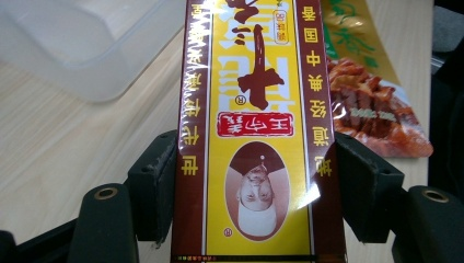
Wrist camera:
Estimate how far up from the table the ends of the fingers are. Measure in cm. 6.3
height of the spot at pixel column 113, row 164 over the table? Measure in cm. 0.0
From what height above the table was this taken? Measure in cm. 16.5
